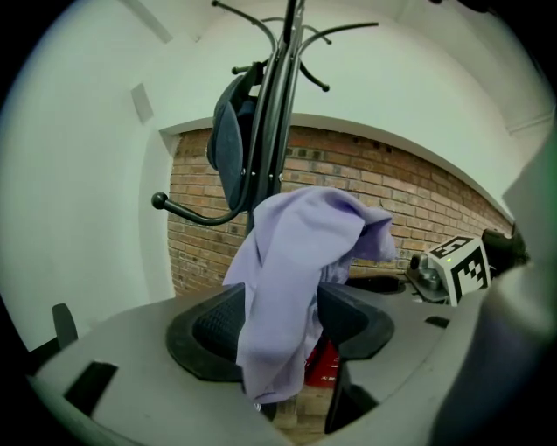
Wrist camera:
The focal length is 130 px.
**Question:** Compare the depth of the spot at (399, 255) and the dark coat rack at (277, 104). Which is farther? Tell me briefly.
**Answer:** My answer is the spot at (399, 255).

